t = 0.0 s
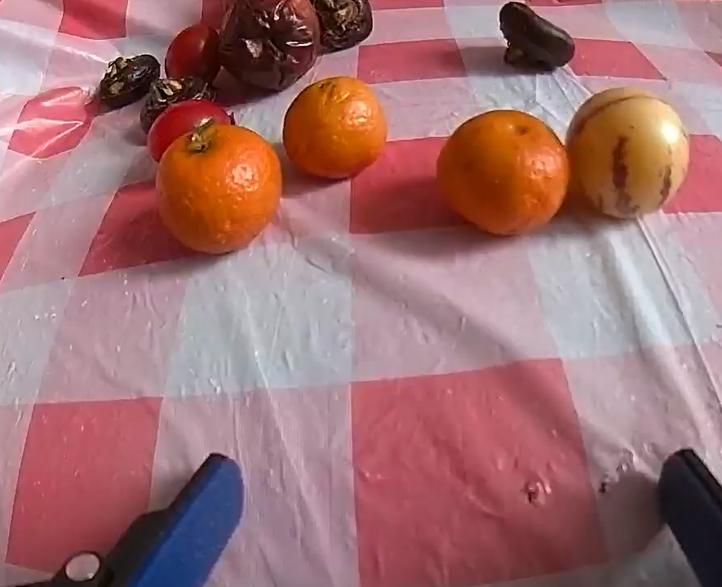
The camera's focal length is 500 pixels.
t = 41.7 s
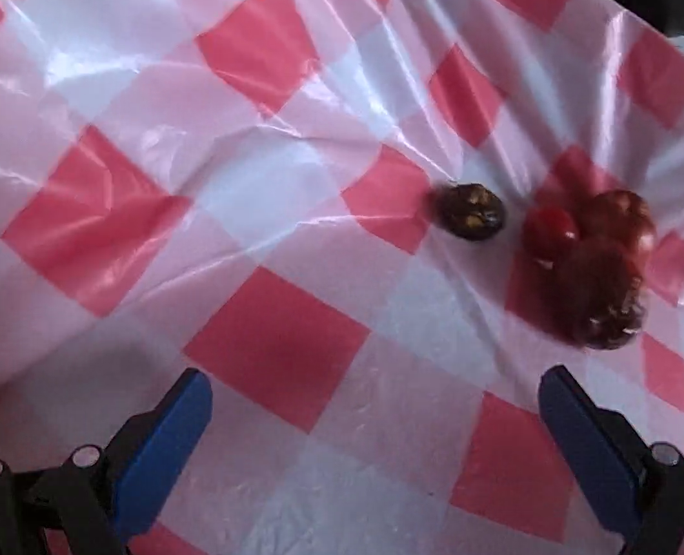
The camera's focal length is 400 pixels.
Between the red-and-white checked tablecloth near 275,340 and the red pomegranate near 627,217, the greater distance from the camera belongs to the red pomegranate.
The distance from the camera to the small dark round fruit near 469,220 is 8.7 inches.
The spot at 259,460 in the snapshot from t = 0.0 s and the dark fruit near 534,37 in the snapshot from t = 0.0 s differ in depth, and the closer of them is the spot at 259,460 in the snapshot from t = 0.0 s.
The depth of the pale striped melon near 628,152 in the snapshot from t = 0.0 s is 5.3 inches.
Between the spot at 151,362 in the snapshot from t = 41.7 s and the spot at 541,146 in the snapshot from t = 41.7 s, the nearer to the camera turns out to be the spot at 151,362 in the snapshot from t = 41.7 s.
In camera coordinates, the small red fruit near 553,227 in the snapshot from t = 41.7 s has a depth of 8.8 inches.
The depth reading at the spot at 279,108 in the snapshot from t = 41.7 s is 6.9 inches.
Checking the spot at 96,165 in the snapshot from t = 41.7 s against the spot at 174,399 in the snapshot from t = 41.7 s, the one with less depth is the spot at 174,399 in the snapshot from t = 41.7 s.
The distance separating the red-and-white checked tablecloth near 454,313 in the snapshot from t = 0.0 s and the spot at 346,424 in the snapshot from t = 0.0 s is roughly 1.8 inches.
